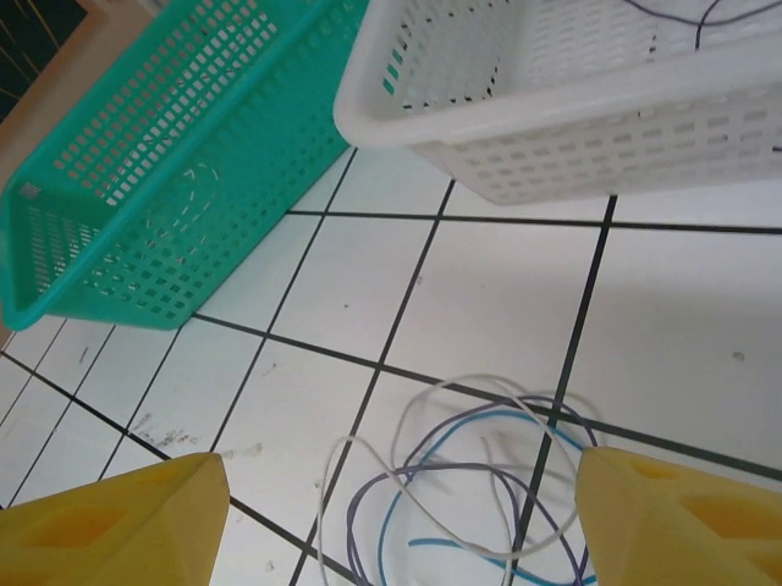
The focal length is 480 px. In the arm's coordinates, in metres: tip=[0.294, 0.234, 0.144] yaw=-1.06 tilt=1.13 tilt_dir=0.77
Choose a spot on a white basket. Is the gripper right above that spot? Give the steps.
White basket: pixel (587, 147)
Going straight down, the gripper lands at: (564, 549)
Gap right in the picture ≈ 0.054 m
Gap up in the picture ≈ 0.136 m
Picture right, in the arm's axes = (cos(yaw), sin(yaw)) = (cos(-1.06), sin(-1.06)) = (0.489, -0.872)
Picture up, in the arm's axes = (-sin(yaw), cos(yaw)) = (0.872, 0.489)
Move = gap right × picture right + gap up × picture up = 0.054 × (0.489, -0.872) + 0.136 × (0.872, 0.489) = (0.145, 0.019) m
Goal = tip + move = (0.294, 0.234) + (0.145, 0.019) = (0.439, 0.253) m
Length of the move = √(0.145² + 0.019²) = 0.146 m
Lined up (within 0.02 m)? 0.146 ≥ 0.02, so no
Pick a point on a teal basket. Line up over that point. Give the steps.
Teal basket: pixel (159, 208)
Going straight down, the gripper lands at: (564, 549)
Gap right in the picture ≈ -0.186 m
Gap up in the picture ≈ 0.196 m
Picture right, in the arm's axes = (cos(yaw), sin(yaw)) = (cos(-1.06), sin(-1.06)) = (0.489, -0.872)
Picture up, in the arm's axes = (-sin(yaw), cos(yaw)) = (0.872, 0.489)
Move = gap right × picture right + gap up × picture up = -0.186 × (0.489, -0.872) + 0.196 × (0.872, 0.489) = (0.080, 0.258) m
Goal = tip + move = (0.294, 0.234) + (0.080, 0.258) = (0.374, 0.492) m
Length of the move = √(0.080² + 0.258²) = 0.270 m
Lined up before the move (within 0.02 m)? 0.270 ≥ 0.02, so no
